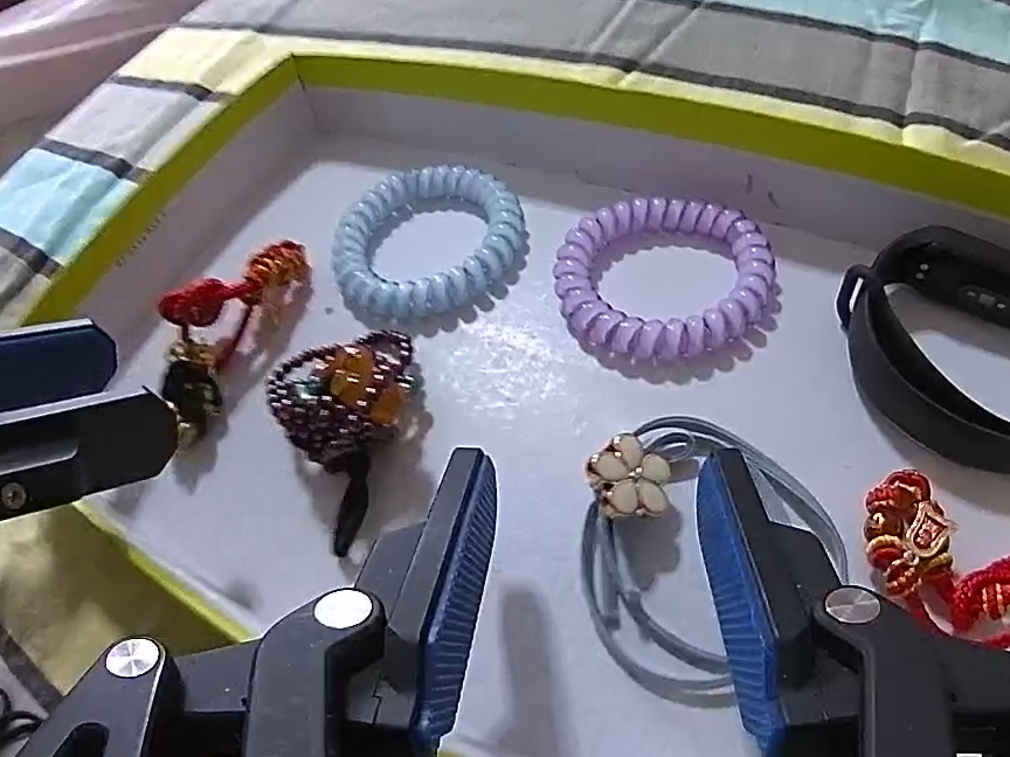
**Question:** When adding a border on one side to centre the black wristband, which side gets the border, right or left?
**Answer:** Right

**Question:** Seen from the camera, which direction should I sweep my arm to get from the black wristband over to the white flower charm: left or right?
**Answer:** Left

